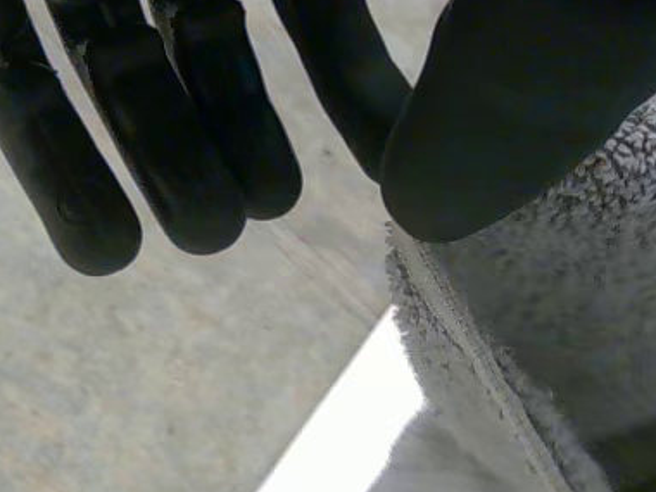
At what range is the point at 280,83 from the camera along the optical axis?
68.7 centimetres

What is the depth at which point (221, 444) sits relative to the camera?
2.025ft

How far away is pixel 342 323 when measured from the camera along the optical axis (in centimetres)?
68.2

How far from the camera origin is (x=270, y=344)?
648 mm

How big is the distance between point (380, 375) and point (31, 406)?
11.84 inches

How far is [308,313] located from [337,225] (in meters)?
0.095

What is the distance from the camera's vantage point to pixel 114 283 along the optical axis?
597 millimetres

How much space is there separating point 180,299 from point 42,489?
200 mm

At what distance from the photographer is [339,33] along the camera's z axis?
15.1 centimetres

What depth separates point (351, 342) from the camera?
0.682 m

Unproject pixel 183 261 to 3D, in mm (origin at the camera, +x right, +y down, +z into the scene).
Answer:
(-135, 14, 624)

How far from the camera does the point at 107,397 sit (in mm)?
582

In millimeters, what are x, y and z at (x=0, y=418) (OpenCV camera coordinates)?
(-274, 145, 545)

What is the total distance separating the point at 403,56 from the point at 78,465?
52.7cm

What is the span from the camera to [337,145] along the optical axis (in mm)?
703

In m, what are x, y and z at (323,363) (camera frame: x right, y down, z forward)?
(-0.005, 0.115, 0.668)
